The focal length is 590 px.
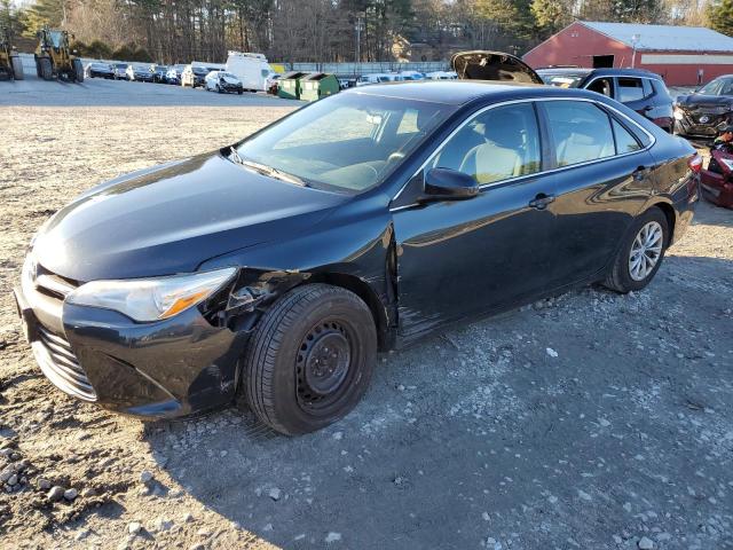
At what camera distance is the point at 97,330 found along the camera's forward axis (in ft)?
8.09

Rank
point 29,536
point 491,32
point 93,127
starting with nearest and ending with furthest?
1. point 29,536
2. point 93,127
3. point 491,32

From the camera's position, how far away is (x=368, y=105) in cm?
398

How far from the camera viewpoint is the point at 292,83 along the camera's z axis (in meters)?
34.7

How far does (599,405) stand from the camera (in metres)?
3.41

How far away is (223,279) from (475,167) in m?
1.74

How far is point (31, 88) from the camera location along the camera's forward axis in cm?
2897

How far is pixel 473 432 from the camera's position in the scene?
10.2 ft

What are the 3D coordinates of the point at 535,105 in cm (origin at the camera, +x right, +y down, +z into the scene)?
(112, -112, 389)

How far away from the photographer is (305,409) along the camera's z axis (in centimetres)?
293

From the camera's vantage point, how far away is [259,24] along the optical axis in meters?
74.1

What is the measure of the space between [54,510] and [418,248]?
2.08 meters

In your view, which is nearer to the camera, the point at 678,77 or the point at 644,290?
the point at 644,290

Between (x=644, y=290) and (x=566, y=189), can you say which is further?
(x=644, y=290)

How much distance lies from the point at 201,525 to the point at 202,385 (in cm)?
58

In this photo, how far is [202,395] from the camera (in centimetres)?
264

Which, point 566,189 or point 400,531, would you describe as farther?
point 566,189

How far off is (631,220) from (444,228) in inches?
81.9

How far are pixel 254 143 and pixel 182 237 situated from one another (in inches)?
62.9

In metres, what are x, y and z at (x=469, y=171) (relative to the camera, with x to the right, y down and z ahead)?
(0.61, -0.62, 3.51)

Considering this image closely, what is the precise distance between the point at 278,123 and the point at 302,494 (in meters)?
2.75

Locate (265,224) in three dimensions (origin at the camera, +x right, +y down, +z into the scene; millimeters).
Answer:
(-480, -241, 2787)

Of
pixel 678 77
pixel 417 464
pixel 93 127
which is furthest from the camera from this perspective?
pixel 678 77
